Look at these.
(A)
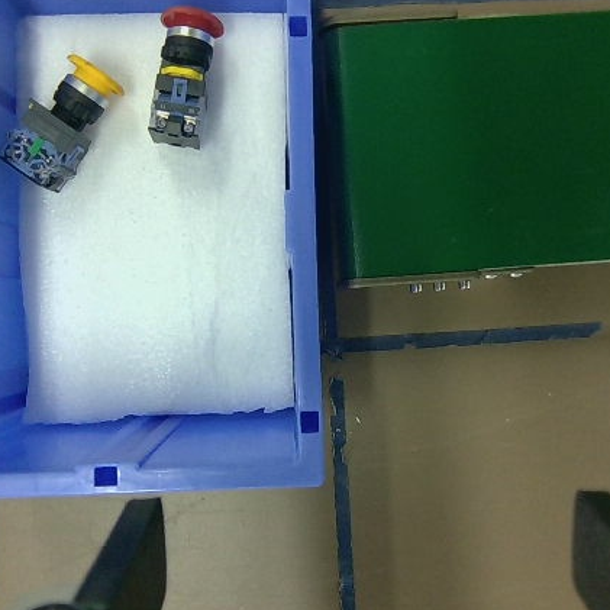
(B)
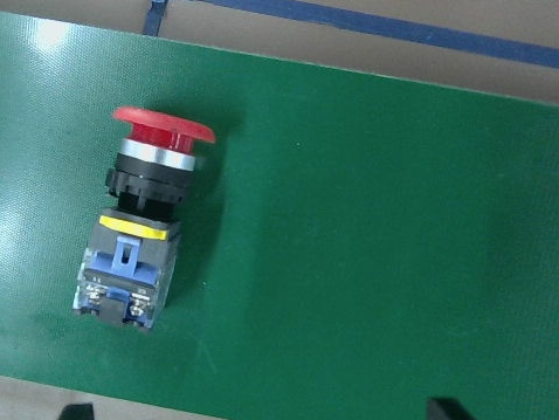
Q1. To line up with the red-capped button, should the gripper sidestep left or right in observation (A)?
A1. Left

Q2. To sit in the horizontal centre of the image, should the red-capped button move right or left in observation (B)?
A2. Right

